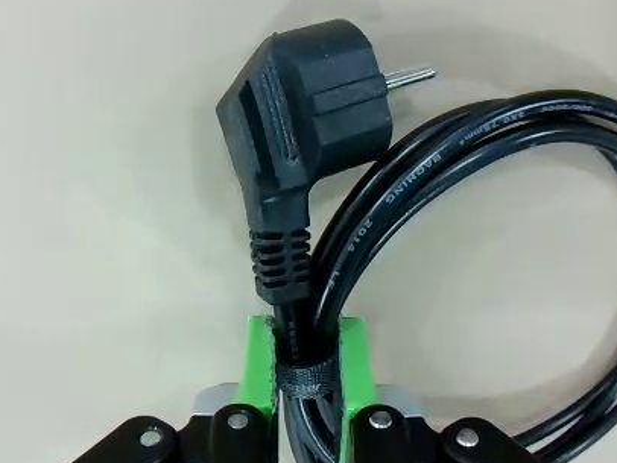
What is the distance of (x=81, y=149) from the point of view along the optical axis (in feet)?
0.517

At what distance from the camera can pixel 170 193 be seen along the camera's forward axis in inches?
6.44

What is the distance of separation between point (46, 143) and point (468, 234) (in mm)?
136

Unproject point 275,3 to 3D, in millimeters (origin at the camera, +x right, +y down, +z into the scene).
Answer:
(-9, -62, 140)

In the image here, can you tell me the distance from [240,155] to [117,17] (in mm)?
59

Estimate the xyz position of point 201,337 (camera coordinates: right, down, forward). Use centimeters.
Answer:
(-3.7, 3.7, 18.7)

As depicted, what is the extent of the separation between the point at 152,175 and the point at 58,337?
79mm

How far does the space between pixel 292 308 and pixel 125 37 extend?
0.089 meters

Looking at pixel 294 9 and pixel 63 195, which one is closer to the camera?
pixel 294 9

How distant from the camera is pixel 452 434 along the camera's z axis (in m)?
0.096

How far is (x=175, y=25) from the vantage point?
0.142 meters

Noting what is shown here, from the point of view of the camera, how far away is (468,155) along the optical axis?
13.5 cm

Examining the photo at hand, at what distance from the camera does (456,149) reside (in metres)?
0.133

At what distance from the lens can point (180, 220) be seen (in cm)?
16.7

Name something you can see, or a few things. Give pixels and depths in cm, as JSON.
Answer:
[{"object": "plug", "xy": [309, 119], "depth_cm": 11.5}]

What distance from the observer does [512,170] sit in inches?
6.29

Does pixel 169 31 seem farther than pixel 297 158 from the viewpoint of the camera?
Yes

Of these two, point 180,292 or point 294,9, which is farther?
point 180,292
